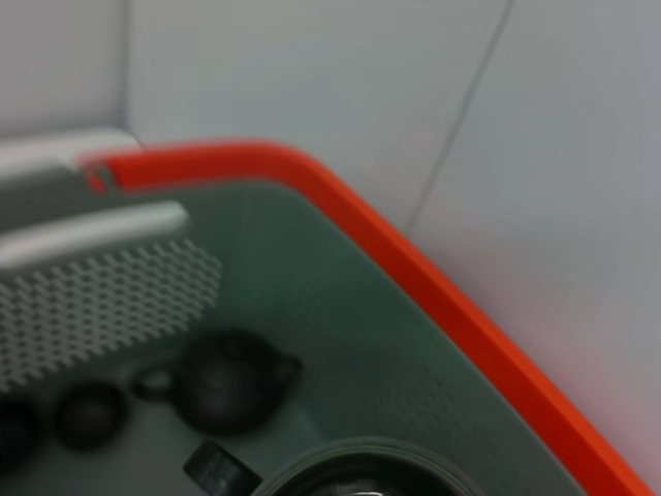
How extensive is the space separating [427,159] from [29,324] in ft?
0.842

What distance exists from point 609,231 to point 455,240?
9.9cm

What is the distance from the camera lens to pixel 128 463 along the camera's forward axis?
1.321ft

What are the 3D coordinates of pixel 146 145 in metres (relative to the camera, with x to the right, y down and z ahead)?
(-0.197, -0.110, 0.650)

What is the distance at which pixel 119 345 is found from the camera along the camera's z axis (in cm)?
42.5

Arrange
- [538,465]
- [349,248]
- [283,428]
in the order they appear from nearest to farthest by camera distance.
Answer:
[538,465] → [349,248] → [283,428]

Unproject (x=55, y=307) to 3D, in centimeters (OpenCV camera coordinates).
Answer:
(-16.5, 3.3, 37.0)

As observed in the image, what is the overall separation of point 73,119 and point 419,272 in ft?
1.525

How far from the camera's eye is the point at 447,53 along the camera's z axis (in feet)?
1.177

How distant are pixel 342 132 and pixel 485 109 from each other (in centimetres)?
12.0

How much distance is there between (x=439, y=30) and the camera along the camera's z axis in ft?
1.177

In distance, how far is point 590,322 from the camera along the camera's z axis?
333 mm

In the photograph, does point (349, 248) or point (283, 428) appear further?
point (283, 428)

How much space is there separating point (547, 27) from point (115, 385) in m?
0.336

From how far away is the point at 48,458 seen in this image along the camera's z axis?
1.279 ft

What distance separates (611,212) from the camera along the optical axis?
0.309 meters

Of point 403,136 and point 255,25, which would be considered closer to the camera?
point 403,136

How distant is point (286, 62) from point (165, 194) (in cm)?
15.7

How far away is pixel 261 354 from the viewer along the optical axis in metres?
0.432

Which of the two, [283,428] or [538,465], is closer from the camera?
[538,465]

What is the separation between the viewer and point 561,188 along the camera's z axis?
12.82 inches

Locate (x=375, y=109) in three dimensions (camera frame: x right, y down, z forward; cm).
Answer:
(2.5, -9.3, 41.1)

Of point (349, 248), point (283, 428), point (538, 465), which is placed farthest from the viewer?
point (283, 428)
